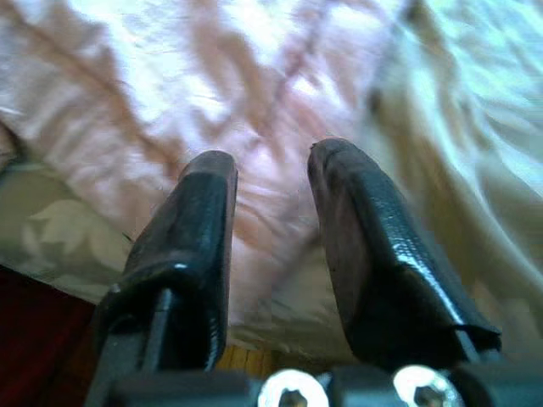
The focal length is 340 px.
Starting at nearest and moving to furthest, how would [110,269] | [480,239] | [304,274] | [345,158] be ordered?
[345,158], [480,239], [304,274], [110,269]

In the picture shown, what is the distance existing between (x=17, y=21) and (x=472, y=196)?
0.808ft

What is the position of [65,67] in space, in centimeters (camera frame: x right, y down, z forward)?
(-10.9, -7.2, 18.0)

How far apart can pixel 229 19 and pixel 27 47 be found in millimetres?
111

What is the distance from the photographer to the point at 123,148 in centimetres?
17.1

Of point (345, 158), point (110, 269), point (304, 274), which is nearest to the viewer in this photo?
point (345, 158)

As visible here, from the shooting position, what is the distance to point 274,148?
157 millimetres

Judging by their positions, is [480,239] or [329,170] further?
[480,239]

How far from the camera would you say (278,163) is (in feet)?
0.506

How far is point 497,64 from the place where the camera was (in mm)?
167

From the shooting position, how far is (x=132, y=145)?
0.170 meters

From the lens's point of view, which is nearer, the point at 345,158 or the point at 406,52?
the point at 345,158

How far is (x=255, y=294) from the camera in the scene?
0.148 m

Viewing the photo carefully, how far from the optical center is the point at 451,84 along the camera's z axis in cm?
16.5

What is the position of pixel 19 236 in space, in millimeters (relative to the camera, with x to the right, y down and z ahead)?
(-157, 23, 212)

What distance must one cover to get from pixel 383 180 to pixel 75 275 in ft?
0.740

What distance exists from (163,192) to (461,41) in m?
0.174

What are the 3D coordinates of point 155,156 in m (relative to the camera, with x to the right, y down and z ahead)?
(-0.056, -0.022, 0.166)

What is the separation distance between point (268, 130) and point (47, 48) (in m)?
0.130

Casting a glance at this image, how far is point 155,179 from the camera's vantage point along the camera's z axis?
16.5cm

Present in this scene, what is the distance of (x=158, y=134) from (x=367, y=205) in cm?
13.0

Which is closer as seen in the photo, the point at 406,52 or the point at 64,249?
the point at 406,52

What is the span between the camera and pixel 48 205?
0.198 meters
